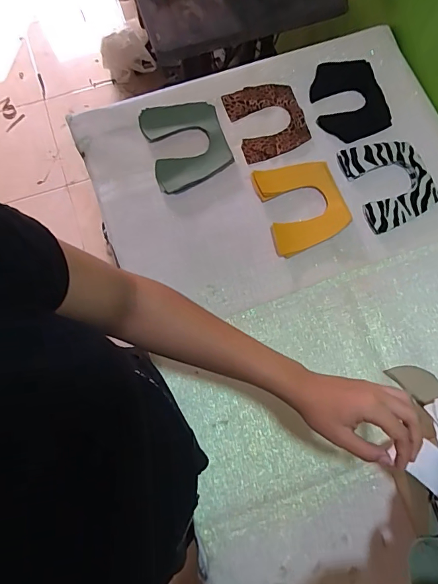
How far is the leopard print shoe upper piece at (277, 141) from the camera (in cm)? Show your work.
Opposite edges: (246, 87), (273, 158)
Physical span ≈ 13.2 cm
Span in pixels = √((273 − 246)² + (158 − 87)²) = 76 px
Focal length ≈ 410 px
Distance = focal length × physical span ÷ span in pixels = 410 × 13.2 ÷ 76 = 71.2 cm
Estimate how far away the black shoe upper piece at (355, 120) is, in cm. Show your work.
Opposite edges: (327, 62), (356, 141)
Physical span ≈ 14.7 cm
Span in pixels = √((356 − 327)² + (141 − 62)²) = 84 px
Distance = focal length × physical span ÷ span in pixels = 410 × 14.7 ÷ 84 = 71.8 cm
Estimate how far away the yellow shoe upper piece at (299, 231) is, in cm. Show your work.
Opposite edges: (288, 165), (316, 245)
Physical span ≈ 13.5 cm
Span in pixels = √((316 − 288)² + (245 − 165)²) = 85 px
Distance = focal length × physical span ÷ span in pixels = 410 × 13.5 ÷ 85 = 65.1 cm
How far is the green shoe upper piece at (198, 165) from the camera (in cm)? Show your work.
Opposite edges: (160, 106), (188, 189)
Physical span ≈ 14.7 cm
Span in pixels = √((188 − 160)² + (189 − 106)²) = 88 px
Distance = focal length × physical span ÷ span in pixels = 410 × 14.7 ÷ 88 = 68.5 cm
